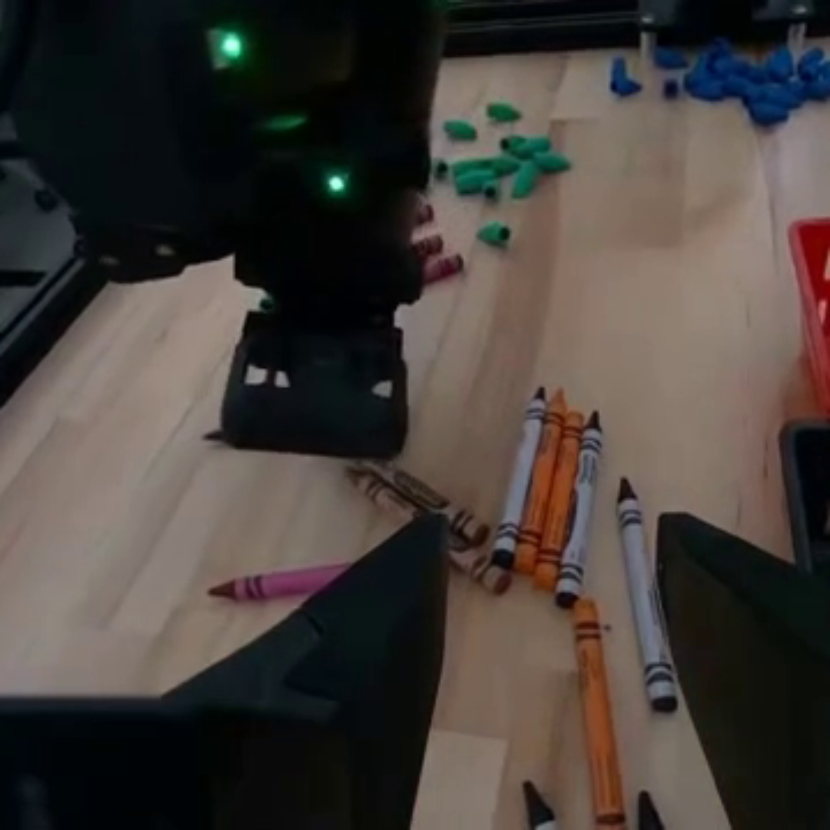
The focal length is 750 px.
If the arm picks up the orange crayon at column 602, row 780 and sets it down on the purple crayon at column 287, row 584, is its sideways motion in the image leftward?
Yes.
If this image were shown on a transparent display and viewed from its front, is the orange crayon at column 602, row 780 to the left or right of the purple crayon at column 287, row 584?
Right.
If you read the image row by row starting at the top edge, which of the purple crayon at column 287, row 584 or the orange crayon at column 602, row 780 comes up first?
The purple crayon.
